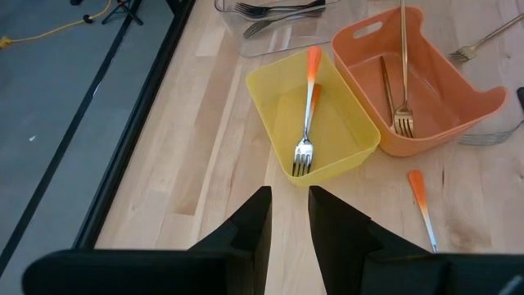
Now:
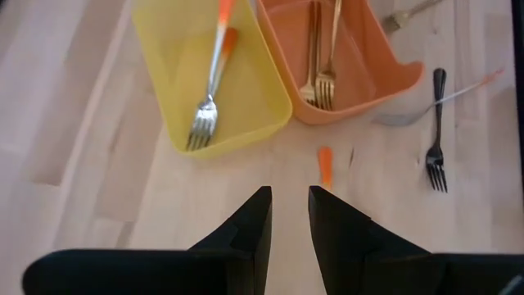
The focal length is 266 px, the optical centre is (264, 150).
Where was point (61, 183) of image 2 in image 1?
[195, 213]
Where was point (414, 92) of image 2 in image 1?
[499, 112]
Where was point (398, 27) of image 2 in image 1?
[466, 59]
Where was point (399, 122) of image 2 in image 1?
[488, 142]
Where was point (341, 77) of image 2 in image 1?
[418, 113]
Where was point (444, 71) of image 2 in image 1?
out of view
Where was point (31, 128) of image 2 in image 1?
[174, 173]
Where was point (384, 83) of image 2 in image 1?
[463, 107]
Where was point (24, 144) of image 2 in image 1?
[169, 185]
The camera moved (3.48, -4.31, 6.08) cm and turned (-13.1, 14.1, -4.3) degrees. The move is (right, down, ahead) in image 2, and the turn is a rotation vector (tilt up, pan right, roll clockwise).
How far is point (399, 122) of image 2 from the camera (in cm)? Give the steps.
Match in image 1: (488, 142)
Lens distortion: small
Without the rotation = (488, 142) rotated by (13.1, -14.1, 4.3) degrees = (400, 98)
Disparity in y = 98 − 122 = -24 px
Pixels from centre = 98 − 150 = -52 px
Depth = (focal length × move down − pixels from centre × move ahead) / disparity = (266 × (-4.31) − (-52) × 6.08) / (-24) = (-1146.46 − (-316.16)) / (-24) = -830.3 / (-24) = 34.6 cm
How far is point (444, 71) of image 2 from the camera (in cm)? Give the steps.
Match in image 1: out of view, so can't triangulate
Depth by eye ≈ 37.1 cm
